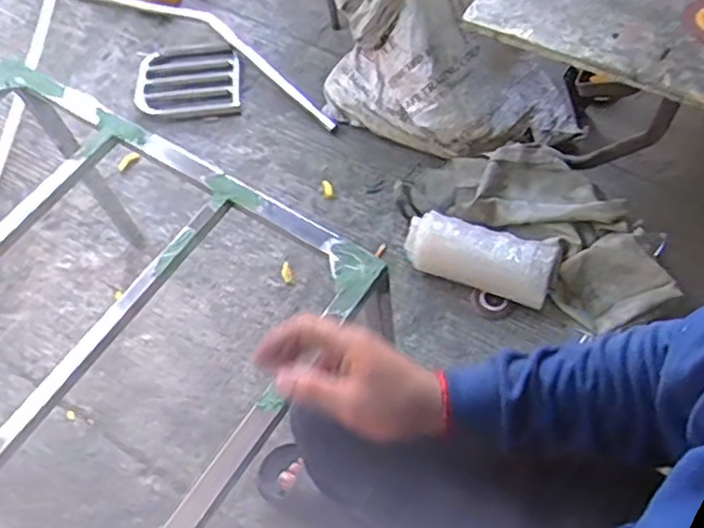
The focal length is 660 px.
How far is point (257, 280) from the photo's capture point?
50.92 inches

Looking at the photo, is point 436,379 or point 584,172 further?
point 584,172

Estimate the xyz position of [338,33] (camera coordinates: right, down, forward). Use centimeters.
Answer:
(-3.2, -56.8, 162.6)

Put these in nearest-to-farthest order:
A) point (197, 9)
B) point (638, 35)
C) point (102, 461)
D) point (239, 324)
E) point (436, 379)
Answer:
point (436, 379), point (638, 35), point (102, 461), point (239, 324), point (197, 9)

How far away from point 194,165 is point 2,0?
4.512ft

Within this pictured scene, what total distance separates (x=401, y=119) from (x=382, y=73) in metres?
0.11

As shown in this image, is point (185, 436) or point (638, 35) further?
point (185, 436)

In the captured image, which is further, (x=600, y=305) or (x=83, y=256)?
(x=83, y=256)

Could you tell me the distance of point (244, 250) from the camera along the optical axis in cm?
132.5

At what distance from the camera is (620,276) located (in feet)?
3.81

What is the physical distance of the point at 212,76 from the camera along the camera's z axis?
5.260 ft

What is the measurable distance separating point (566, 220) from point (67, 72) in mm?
1260

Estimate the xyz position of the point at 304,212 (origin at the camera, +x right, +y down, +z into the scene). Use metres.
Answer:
(-0.098, -0.107, 1.388)

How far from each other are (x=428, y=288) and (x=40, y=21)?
126.9cm

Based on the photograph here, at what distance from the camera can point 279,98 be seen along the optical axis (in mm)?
1549

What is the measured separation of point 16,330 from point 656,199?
1288 millimetres

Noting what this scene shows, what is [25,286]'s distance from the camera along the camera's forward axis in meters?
1.32

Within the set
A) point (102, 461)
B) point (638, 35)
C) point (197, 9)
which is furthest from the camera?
point (197, 9)

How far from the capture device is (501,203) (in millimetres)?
1251

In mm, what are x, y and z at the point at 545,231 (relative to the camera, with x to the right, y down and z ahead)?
(363, -61, 1219)

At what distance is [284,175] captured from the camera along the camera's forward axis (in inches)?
56.86

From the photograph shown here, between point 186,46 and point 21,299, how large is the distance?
75.2cm

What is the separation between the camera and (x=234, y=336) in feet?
4.07
